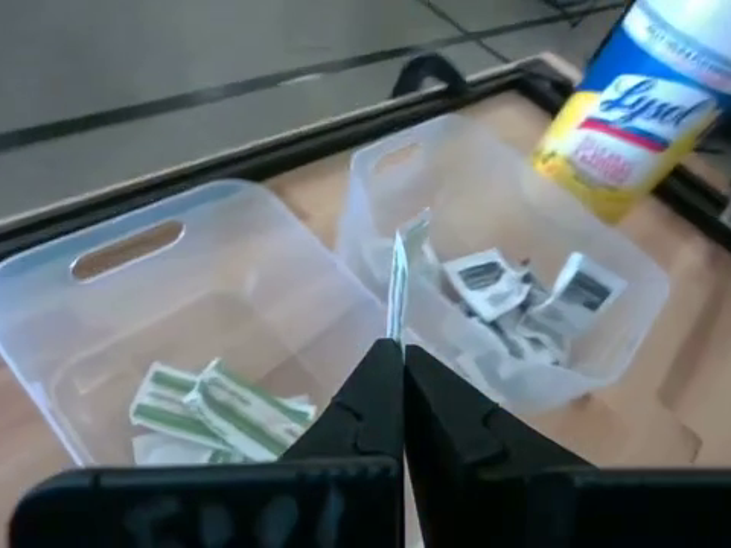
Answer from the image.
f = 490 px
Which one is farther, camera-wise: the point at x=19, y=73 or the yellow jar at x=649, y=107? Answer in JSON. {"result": "point at x=19, y=73"}
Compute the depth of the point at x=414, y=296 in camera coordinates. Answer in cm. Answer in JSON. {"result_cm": 30.9}
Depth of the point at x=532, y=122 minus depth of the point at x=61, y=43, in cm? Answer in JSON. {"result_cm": -120.4}
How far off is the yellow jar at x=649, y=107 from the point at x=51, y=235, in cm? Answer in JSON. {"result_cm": 41.8}
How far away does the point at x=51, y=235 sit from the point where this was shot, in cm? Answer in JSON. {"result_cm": 27.9}
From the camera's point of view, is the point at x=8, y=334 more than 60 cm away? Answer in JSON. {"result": false}
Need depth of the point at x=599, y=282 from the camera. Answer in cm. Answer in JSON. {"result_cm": 34.1}
